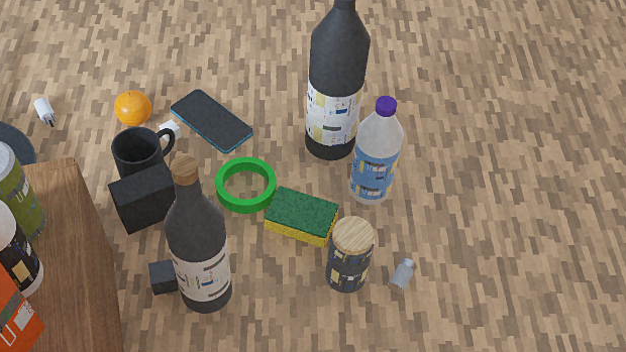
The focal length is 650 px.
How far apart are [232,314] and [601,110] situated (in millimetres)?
785

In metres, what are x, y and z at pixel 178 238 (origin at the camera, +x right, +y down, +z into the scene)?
(-0.164, 0.076, 0.781)

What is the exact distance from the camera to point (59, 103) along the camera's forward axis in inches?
45.95

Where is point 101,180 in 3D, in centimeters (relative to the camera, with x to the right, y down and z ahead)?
(-35.2, 0.7, 106.8)

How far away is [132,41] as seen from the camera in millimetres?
1274

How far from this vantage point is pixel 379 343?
0.918 metres

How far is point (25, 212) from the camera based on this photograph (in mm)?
700

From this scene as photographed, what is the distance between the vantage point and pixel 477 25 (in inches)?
53.21

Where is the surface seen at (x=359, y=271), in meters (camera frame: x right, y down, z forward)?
(0.066, 0.136, 0.911)

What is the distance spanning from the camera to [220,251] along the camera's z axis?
826 mm

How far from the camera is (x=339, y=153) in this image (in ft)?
3.629

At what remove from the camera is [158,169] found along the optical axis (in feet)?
3.238

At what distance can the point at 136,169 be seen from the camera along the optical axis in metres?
1.001
